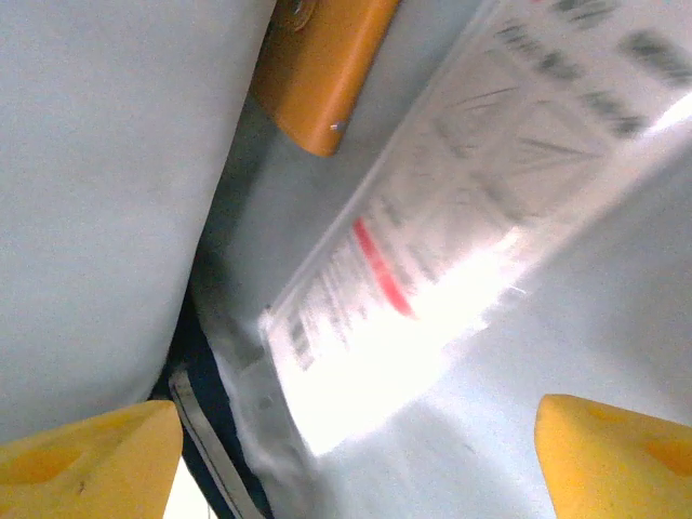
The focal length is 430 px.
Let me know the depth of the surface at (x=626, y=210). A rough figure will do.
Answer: About 11 cm from the camera.
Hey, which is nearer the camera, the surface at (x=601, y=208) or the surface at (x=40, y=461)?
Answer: That would be the surface at (x=40, y=461).
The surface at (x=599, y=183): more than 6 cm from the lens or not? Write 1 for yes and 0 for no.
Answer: 1
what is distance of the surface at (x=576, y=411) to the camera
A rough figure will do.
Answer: I'd say 8 cm.
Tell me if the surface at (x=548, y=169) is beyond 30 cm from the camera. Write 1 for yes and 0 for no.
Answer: 0
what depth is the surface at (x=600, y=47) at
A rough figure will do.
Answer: That's 11 cm.
